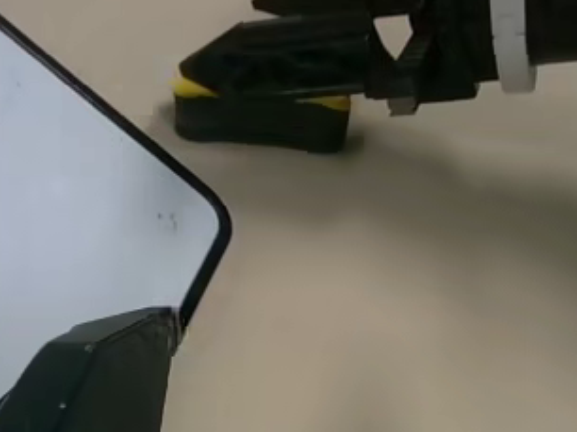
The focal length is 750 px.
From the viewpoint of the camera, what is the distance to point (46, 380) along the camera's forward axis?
72 millimetres

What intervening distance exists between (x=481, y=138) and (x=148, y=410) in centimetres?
26.0

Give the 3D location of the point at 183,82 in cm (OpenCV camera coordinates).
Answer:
(-4.1, -5.4, 31.1)

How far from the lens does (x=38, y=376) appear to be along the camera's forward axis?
2.88 inches

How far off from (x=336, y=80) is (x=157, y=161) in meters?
0.068

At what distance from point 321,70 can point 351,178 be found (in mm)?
51

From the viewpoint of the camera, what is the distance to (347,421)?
0.206 metres

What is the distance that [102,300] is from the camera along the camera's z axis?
198 millimetres

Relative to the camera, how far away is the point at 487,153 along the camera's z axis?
0.316 metres

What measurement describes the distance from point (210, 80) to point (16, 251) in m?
0.125

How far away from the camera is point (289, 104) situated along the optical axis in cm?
30.2

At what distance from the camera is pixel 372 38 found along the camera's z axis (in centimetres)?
24.6

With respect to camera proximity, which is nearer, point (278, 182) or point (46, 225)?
point (46, 225)

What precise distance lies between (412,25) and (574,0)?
0.052 metres

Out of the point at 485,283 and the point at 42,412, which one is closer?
the point at 42,412

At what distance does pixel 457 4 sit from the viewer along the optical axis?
23.6cm

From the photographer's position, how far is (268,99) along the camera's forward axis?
0.289 metres

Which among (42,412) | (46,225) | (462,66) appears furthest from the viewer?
(462,66)

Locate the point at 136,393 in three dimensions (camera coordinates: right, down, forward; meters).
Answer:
(-0.017, 0.021, 0.087)

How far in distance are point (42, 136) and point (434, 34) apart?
12.4cm

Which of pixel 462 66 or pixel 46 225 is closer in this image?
pixel 46 225

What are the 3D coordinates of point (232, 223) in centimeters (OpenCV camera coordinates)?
(-1.9, 0.3, 26.6)

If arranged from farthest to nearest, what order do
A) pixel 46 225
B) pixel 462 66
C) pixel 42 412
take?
pixel 462 66
pixel 46 225
pixel 42 412
